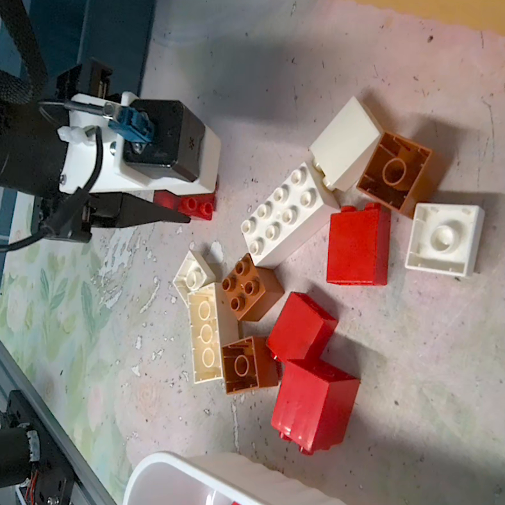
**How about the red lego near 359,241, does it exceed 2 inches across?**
nope

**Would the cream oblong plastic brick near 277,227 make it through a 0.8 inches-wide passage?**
nope

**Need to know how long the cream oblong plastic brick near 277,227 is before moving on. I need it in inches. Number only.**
2.6

